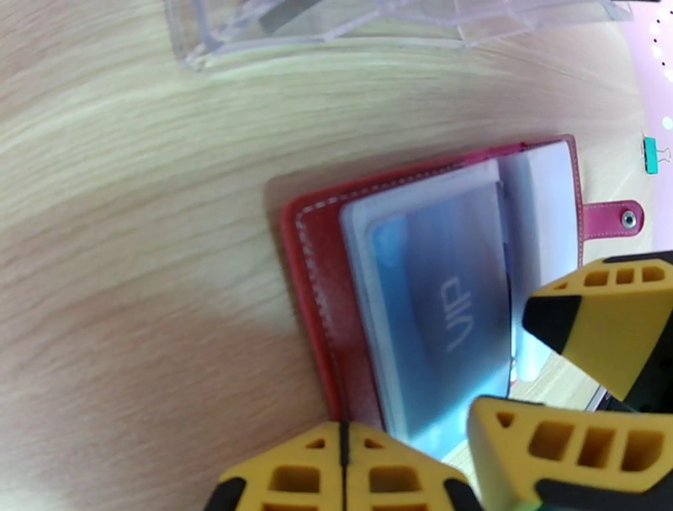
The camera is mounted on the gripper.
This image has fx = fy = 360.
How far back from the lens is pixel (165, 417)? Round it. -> Approximately 0.07 metres
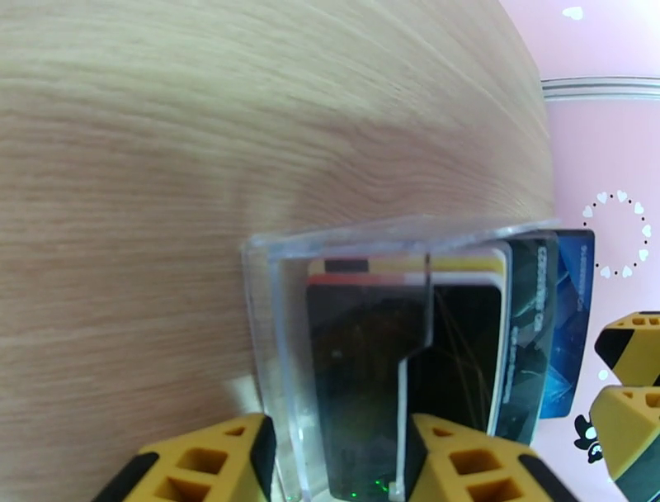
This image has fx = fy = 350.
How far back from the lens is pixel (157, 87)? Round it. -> Approximately 0.07 metres
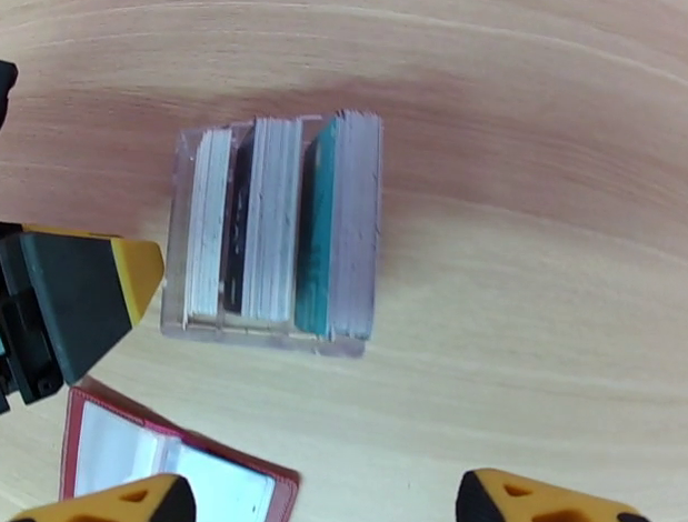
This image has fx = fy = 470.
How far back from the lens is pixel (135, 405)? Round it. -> Approximately 0.26 metres
